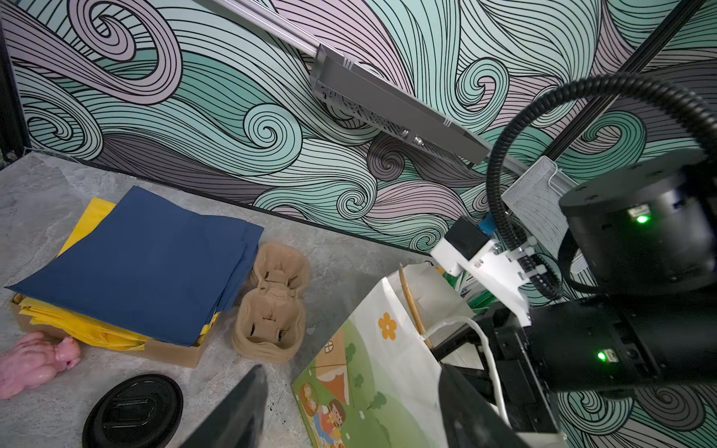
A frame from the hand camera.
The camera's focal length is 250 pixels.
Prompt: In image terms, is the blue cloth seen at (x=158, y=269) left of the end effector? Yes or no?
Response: yes

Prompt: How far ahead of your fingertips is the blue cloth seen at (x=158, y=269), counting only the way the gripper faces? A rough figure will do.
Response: 26 cm forward.

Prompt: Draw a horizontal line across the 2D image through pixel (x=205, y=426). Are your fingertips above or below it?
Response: Above.

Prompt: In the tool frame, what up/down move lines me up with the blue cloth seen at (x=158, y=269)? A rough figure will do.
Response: 14 cm down.

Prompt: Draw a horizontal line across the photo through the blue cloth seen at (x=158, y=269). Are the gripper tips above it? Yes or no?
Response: No.

